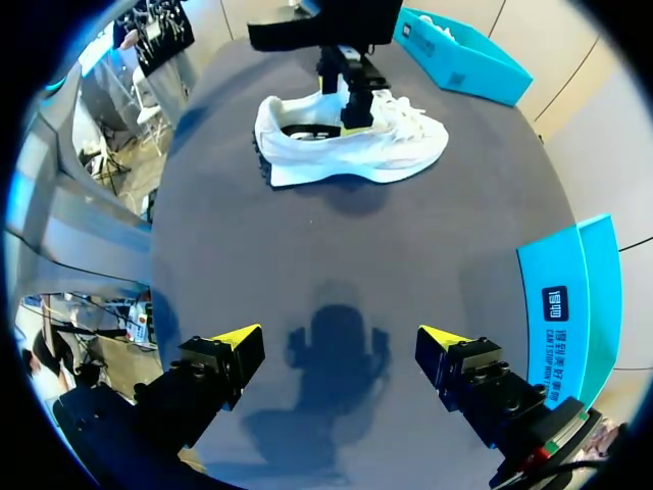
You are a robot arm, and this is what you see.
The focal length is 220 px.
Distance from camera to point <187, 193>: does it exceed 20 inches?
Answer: nope
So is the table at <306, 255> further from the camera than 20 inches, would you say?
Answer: nope
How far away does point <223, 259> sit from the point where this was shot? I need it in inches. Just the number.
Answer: 10.8
